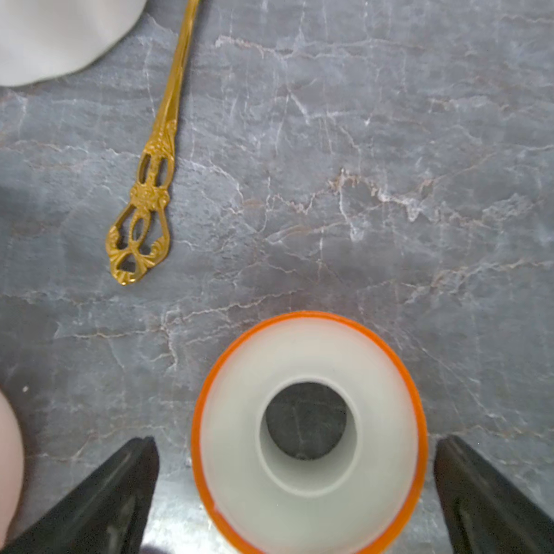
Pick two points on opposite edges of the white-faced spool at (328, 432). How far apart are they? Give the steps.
Real size ≈ 7.4 cm
Opposite edges: (192, 432), (426, 432)
Size in pixels = 426 - 192 = 234 px
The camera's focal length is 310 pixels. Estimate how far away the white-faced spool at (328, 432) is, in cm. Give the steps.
Distance from the camera = focal length · real size / size in pixels = 310 · 7.4 / 234 = 9.8 cm
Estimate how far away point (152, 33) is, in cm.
13.8
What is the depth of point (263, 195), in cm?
13.0
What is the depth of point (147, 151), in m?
0.13
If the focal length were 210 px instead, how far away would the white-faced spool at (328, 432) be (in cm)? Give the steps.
Distance from the camera = focal length · real size / size in pixels = 210 · 7.4 / 234 = 6.6 cm
